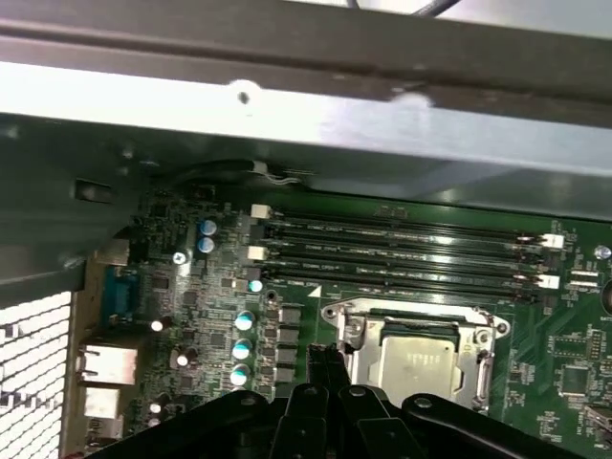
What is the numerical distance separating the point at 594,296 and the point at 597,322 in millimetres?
15

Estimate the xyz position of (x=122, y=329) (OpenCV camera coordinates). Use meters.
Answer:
(-0.093, 0.047, 0.193)

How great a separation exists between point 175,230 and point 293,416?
0.448 feet

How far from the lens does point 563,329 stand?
21.0 centimetres

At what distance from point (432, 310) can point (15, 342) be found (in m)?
0.187

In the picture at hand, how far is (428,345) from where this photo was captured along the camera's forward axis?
0.199 m

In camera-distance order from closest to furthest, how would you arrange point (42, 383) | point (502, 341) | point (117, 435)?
point (42, 383)
point (117, 435)
point (502, 341)

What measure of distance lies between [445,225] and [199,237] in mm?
133

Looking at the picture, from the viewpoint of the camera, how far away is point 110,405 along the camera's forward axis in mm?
175

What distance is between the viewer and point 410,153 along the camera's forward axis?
5.4 cm

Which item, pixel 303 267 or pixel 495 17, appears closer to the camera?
pixel 303 267

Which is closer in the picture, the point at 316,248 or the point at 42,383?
the point at 42,383

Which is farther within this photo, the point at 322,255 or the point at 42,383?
the point at 322,255

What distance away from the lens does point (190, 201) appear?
203 mm

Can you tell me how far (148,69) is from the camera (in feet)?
0.169

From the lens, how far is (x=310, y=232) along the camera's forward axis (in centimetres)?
20.3

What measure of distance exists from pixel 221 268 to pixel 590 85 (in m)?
0.178

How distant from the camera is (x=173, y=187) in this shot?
0.202 m

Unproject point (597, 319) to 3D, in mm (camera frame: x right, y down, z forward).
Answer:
(165, 47, 210)

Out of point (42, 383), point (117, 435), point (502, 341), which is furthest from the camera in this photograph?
point (502, 341)

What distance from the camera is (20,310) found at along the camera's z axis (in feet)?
0.438

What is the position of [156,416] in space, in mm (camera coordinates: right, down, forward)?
(-77, 94, 197)
